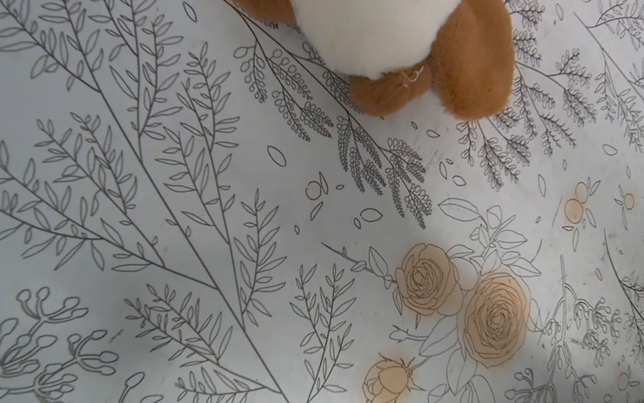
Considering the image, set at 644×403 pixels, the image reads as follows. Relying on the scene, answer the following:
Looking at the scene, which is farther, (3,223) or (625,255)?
(625,255)

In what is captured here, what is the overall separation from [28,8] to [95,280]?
0.071 m

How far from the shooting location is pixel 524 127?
16.8cm

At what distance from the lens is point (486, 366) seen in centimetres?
15.8

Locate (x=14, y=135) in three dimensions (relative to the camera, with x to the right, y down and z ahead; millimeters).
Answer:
(-80, -16, 114)

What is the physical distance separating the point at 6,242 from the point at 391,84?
0.115 meters

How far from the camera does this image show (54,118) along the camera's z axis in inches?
4.59

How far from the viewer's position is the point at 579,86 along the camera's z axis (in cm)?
17.9

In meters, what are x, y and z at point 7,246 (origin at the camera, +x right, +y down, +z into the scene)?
(-0.082, 0.011, 0.113)

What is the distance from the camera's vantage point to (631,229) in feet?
0.619

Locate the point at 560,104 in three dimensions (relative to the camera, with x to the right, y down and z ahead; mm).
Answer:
(113, -43, 175)

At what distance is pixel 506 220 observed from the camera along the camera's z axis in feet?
0.537

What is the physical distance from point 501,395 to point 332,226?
104mm

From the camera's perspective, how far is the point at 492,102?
0.138 metres

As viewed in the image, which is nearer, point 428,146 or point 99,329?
point 99,329

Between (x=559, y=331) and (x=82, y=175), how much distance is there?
0.197 meters

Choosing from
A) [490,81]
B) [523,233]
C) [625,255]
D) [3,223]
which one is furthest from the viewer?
[625,255]

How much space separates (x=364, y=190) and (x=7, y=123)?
10.4cm

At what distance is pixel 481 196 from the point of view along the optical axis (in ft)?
0.524

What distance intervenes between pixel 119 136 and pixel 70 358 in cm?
6.0

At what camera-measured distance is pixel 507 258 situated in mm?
163

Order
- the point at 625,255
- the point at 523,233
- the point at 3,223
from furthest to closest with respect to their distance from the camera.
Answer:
the point at 625,255 → the point at 523,233 → the point at 3,223
